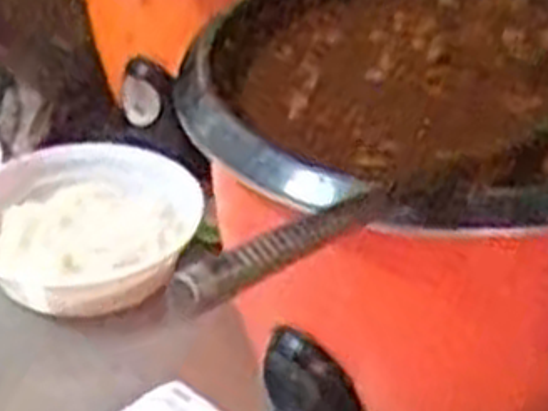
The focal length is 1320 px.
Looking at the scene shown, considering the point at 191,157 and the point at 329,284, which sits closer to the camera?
the point at 329,284

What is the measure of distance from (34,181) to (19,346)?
0.455ft

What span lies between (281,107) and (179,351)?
20.7 centimetres

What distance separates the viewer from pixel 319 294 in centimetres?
65.8

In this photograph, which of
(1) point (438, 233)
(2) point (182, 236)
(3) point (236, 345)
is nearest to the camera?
(1) point (438, 233)

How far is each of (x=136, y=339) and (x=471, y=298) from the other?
12.01 inches

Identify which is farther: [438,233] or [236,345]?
[236,345]

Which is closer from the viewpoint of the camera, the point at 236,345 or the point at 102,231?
the point at 236,345

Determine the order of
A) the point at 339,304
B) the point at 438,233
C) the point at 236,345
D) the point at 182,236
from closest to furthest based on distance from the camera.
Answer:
the point at 438,233 < the point at 339,304 < the point at 236,345 < the point at 182,236

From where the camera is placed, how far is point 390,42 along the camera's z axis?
77.5cm

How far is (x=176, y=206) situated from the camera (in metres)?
0.924

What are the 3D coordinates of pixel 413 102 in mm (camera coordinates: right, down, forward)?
(76, -56, 721)

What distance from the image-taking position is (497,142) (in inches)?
26.68

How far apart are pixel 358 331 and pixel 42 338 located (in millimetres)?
290

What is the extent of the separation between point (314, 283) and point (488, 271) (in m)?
0.099

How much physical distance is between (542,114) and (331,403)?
0.616 ft

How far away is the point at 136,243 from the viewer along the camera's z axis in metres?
0.885

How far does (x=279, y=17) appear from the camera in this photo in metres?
0.782

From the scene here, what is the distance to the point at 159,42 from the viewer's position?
0.915 metres

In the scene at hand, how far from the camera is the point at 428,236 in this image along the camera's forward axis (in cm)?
59.7

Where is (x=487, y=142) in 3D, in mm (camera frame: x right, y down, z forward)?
(109, -32, 679)

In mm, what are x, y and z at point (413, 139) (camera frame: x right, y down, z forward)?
(72, -34, 684)

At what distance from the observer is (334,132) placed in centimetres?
68.0
